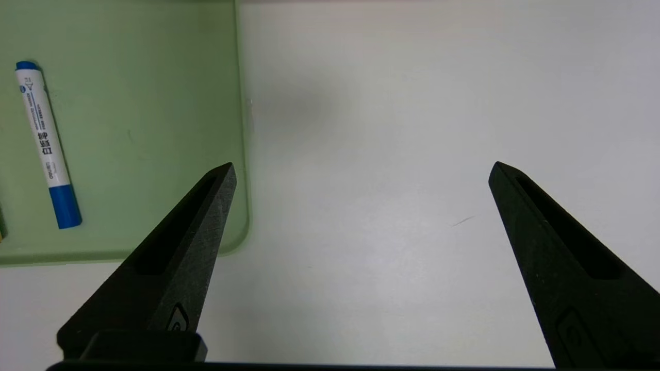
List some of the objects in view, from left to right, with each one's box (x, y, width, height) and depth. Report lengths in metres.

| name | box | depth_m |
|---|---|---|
| green tray | [0, 0, 250, 265] | 0.297 |
| blue whiteboard marker | [15, 61, 66, 168] | 0.278 |

